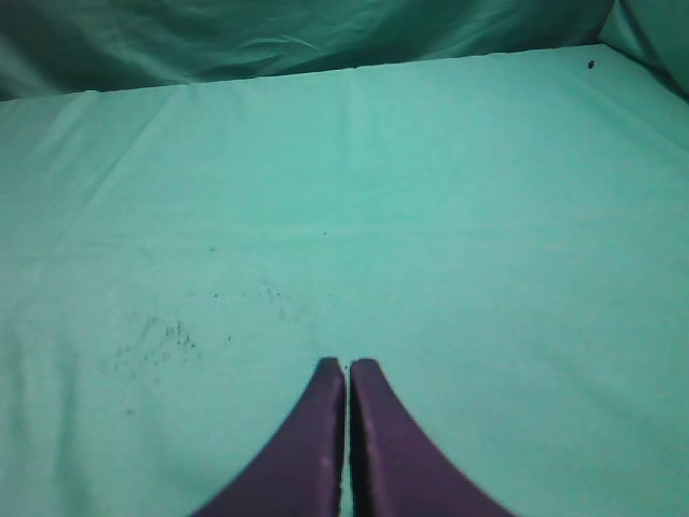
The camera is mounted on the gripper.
pixel column 359, row 287 camera distance (mm)	332
relative depth pixel column 502, row 49 wrt pixel column 491, row 281 (mm)	327
pixel column 379, row 491 depth (from camera) (mm)	68
deeper object, pixel column 510, row 17 vs pixel column 205, row 321	pixel column 510, row 17
